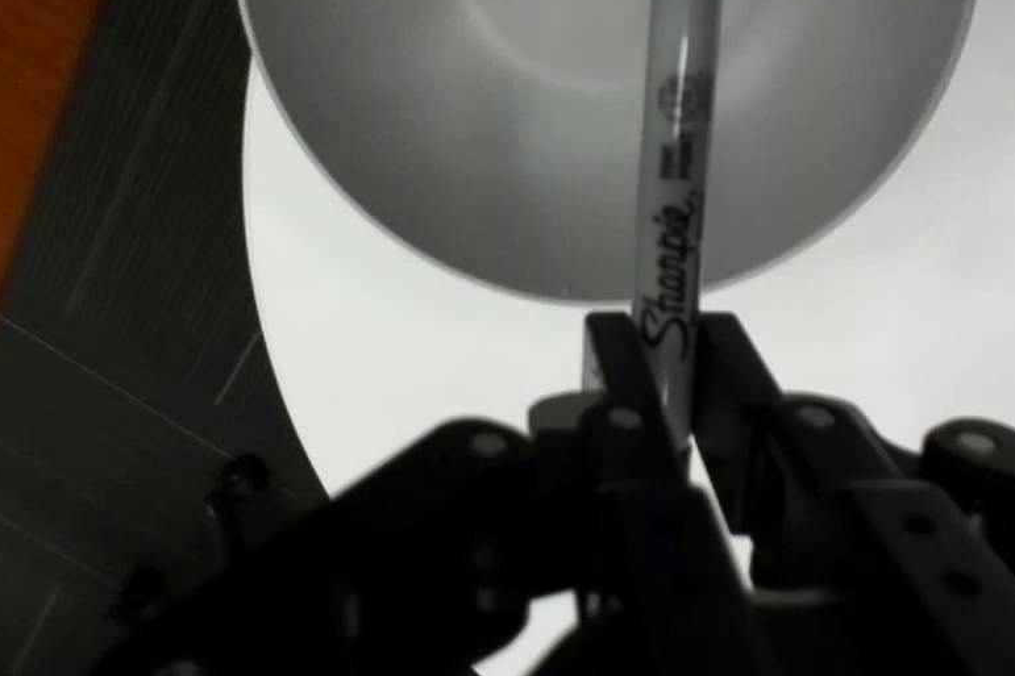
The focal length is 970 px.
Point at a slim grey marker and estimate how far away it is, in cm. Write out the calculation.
Position in the image: (681, 125)
Endpoints: (638, 189), (704, 193)
Size in pixels = sqrt((704 - 638)**2 + (193 - 189)**2) = 66 px
Real size ~ 1.1 cm
Depth = focal length * real size / size in pixels = 970 * 1.1 / 66 = 16.2 cm
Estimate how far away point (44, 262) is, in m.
1.377
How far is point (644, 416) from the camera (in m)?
0.130
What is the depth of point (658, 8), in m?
0.153
